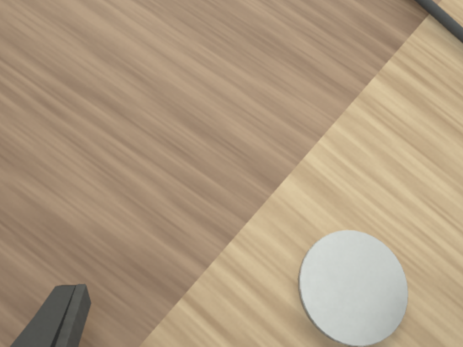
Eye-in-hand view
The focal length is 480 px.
Along the camera's viewing axis, the coin is 104 millimetres out.
Along the camera's viewing axis, point (99, 173) is 109 millimetres out.
Along the camera's viewing axis, point (213, 72) is 122 millimetres out.
Along the camera's viewing axis, point (364, 244) is 108 millimetres out.
The TCP must translate sideways to align with point (99, 173), by 42 millimetres left.
The left/right displacement of the coin relative to the tool tip is 15 millimetres right.
To be in line with point (213, 72), the fingertips should slide 16 millimetres left.
